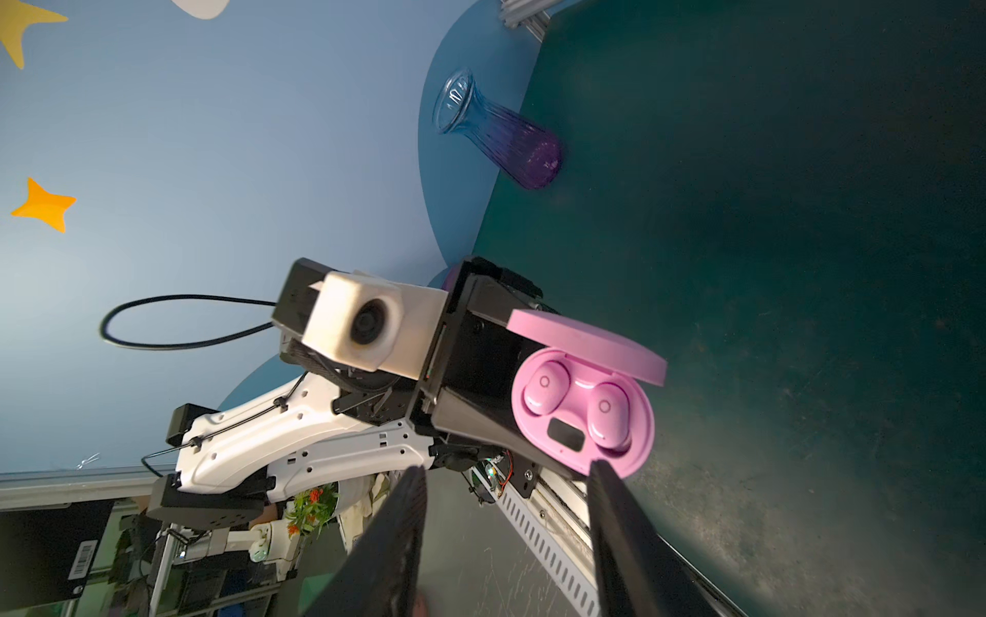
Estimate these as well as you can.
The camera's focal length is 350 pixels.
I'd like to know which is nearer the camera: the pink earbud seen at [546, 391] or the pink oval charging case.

The pink oval charging case, by the look of it.

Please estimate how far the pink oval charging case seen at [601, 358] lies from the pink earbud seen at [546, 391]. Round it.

Looks like 4 cm.

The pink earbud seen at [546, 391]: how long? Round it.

Probably 2 cm.

